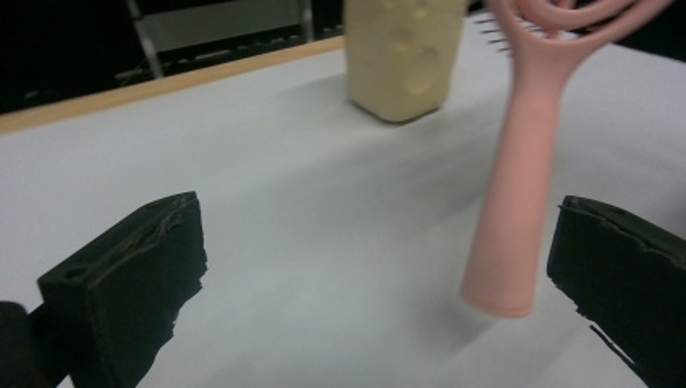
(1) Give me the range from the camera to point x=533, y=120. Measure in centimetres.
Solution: Roughly 15.6 cm
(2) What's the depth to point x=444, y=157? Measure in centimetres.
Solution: Roughly 29.0 cm
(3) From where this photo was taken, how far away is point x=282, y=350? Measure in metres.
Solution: Roughly 0.174 m
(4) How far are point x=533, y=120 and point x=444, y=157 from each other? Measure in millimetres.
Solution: Roughly 134 mm
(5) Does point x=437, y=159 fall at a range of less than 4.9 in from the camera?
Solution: No
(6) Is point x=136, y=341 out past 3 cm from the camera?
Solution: Yes
